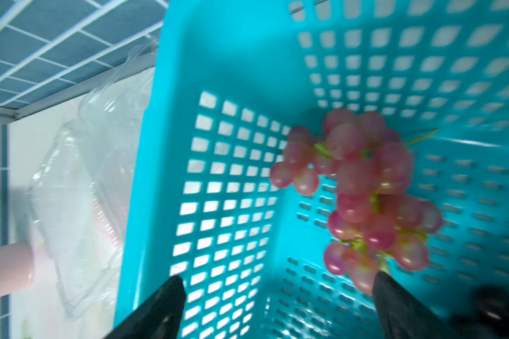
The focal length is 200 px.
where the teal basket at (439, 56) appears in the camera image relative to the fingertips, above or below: above
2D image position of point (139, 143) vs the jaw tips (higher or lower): higher
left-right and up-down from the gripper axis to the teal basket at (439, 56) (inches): right by 3 and up by 4
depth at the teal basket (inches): 3
